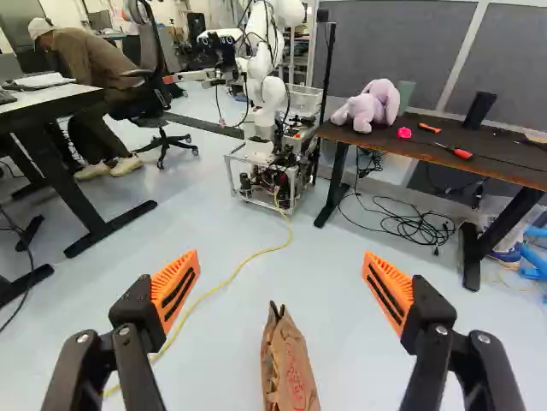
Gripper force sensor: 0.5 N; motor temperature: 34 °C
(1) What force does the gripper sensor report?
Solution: 0.5 N
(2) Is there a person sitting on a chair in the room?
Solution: Yes, on the left.
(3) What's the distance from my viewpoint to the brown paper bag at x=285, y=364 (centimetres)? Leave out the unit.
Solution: 59.0
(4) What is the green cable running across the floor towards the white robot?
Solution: The cable running across the floor is yellow, not green.
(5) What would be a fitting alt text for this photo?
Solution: Robot gripper's view of a workshop floor
